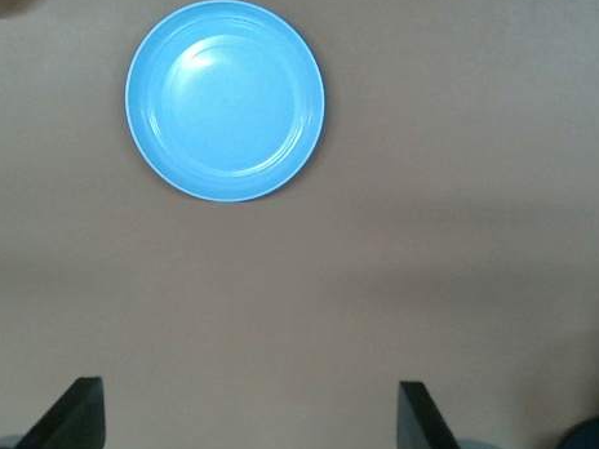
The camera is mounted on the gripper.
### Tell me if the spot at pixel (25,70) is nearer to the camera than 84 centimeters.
yep

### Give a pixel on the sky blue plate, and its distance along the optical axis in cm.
(223,98), 51.2 centimeters

